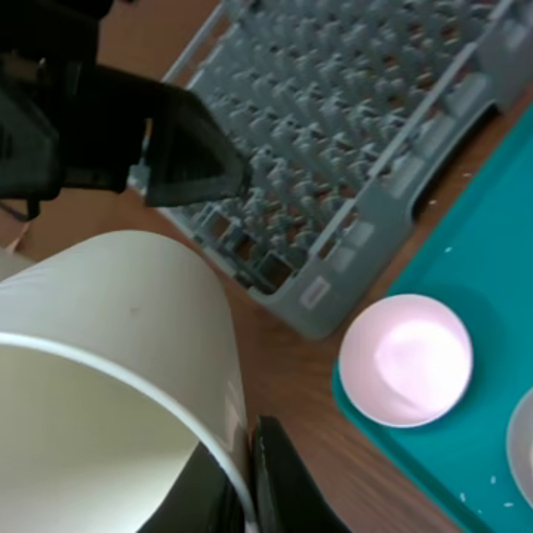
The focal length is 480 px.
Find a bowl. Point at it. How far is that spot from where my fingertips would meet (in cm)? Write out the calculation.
Where the fingertips would meet: at (243, 440), depth ≈ 9.5 cm
Bowl: at (404, 364), depth ≈ 45.1 cm
Forward = object depth − fingertip depth = 45.1 − 9.5 = 35.6 cm
Right of the fingertips ≈ 15.1 cm
Down from the fingertips ≈ 6.0 cm
Straight-line distance = √(forward² + right² + down²) = √(35.6² + 15.1² + 6.0²) = 39.1 cm
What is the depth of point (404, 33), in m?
0.599
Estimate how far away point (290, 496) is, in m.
0.062
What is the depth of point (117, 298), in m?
0.092
